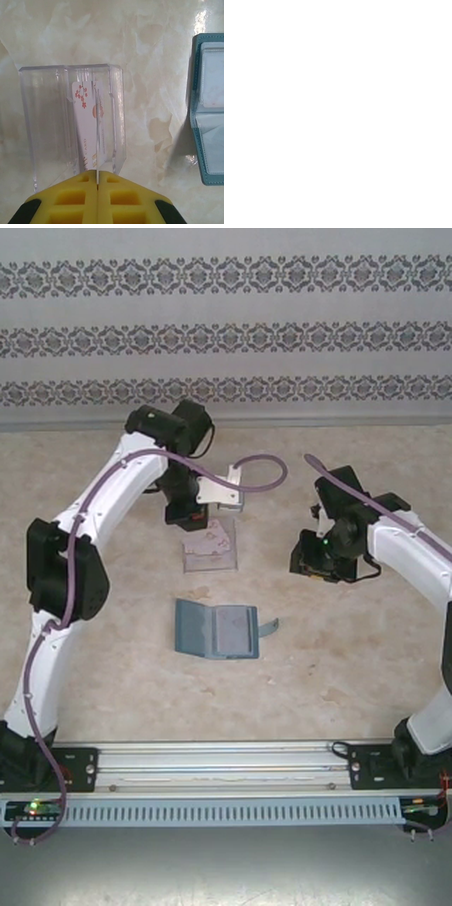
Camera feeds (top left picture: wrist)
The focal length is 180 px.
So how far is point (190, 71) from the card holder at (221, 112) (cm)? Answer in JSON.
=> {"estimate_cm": 5.5}
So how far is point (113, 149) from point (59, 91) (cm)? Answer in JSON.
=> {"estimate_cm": 8.5}
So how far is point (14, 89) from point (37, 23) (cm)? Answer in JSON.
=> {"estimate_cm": 7.1}
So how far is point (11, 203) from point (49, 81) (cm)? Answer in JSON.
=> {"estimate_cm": 14.9}
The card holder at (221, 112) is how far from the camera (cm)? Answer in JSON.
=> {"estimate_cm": 20.5}
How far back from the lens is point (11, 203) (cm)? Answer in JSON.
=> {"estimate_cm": 20.3}
